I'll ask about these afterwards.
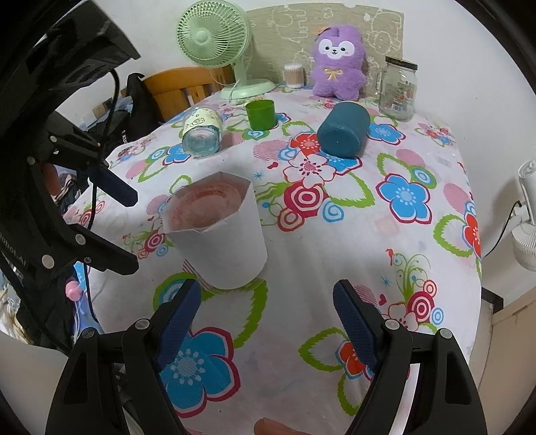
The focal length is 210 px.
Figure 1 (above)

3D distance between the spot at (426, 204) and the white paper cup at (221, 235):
9.5 inches.
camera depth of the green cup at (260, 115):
12.6 inches.
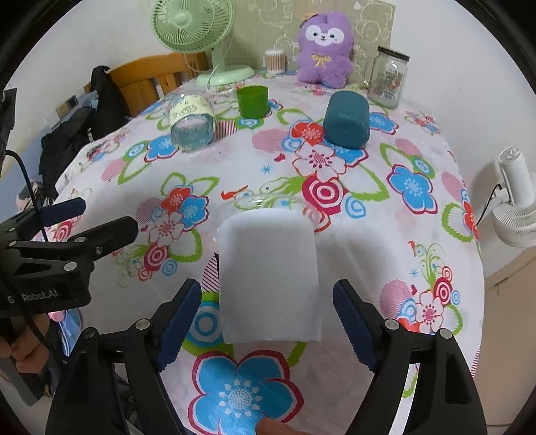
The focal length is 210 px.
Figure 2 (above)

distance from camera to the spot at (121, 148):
12.0 inches.
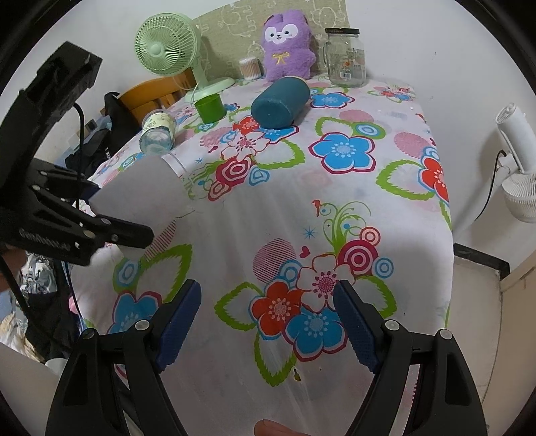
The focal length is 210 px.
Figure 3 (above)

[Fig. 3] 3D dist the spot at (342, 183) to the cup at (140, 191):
7.1 inches.
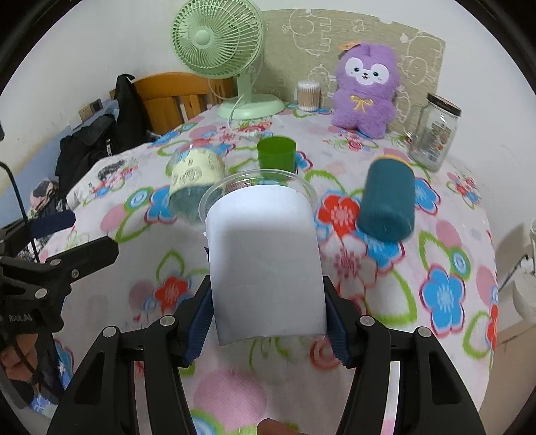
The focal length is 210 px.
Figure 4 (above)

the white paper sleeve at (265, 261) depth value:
3.4 inches.
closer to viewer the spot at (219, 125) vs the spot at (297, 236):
The spot at (297, 236).
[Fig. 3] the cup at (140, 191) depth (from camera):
5.5 inches.
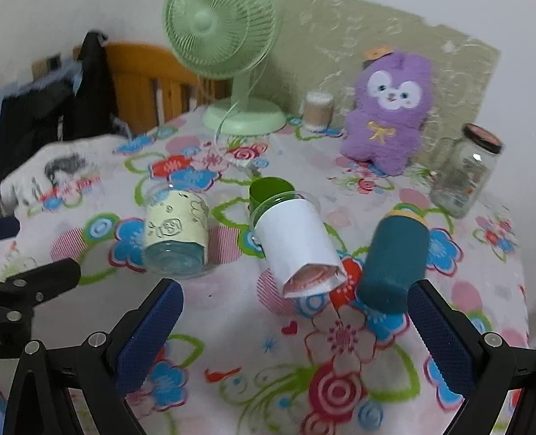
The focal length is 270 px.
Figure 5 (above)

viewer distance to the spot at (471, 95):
13.7 inches.
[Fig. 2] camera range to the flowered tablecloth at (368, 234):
7.1 inches.
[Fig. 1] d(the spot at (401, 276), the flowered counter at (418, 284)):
0.8 inches.
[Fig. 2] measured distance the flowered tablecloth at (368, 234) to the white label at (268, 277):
4.9 inches.
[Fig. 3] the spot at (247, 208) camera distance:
7.7 inches.
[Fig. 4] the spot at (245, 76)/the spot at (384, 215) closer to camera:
The spot at (384, 215).
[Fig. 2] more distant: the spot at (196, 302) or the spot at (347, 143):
The spot at (347, 143).
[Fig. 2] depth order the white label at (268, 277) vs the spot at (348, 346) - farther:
The spot at (348, 346).
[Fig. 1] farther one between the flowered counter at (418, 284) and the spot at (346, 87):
The spot at (346, 87).
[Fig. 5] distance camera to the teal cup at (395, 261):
9.1 inches.
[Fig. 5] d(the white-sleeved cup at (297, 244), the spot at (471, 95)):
17.2 inches.
